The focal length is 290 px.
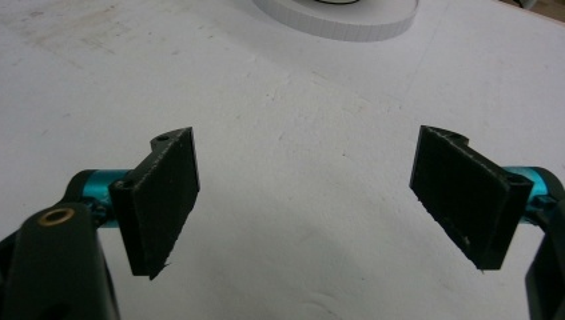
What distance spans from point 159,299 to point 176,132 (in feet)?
0.21

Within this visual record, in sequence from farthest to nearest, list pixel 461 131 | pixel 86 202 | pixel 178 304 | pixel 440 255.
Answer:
pixel 461 131 → pixel 440 255 → pixel 178 304 → pixel 86 202

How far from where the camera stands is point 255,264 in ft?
0.40

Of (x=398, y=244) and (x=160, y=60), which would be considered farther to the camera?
(x=160, y=60)

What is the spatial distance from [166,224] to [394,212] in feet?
0.36

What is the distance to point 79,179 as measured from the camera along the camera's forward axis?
8.0 centimetres

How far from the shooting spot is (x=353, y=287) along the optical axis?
0.12m

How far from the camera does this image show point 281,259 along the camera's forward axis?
125mm

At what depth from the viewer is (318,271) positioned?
4.89 inches

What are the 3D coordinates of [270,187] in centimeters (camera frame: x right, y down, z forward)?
(-0.6, 1.4, 14.6)

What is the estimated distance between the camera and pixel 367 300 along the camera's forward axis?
0.392ft

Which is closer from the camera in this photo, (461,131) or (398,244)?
(398,244)

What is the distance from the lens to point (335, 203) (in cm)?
14.5

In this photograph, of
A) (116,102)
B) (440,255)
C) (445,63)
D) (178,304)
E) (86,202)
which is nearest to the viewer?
(86,202)

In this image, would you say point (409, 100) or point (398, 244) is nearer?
point (398, 244)

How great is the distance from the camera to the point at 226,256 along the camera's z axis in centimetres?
12.3

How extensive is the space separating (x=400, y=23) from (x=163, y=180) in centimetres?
24.9

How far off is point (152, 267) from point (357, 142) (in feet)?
0.43

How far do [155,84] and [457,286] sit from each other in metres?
0.19

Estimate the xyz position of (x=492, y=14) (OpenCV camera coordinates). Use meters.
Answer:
(0.229, -0.160, 0.315)

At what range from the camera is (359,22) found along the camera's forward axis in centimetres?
23.6

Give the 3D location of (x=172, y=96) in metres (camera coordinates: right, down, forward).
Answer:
(-0.067, -0.039, 0.176)

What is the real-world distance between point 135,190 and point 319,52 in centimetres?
19.1
